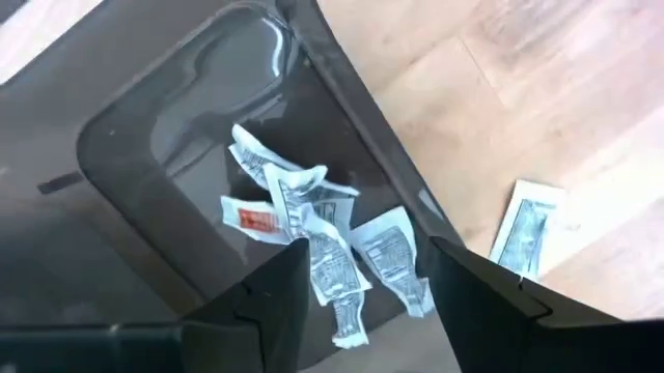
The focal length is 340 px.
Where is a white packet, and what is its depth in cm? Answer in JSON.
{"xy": [384, 237], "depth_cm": 16.8}
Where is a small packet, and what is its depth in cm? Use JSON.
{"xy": [349, 338], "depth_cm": 18.1}
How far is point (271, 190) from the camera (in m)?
0.145
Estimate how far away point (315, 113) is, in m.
0.155
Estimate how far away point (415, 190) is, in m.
0.169
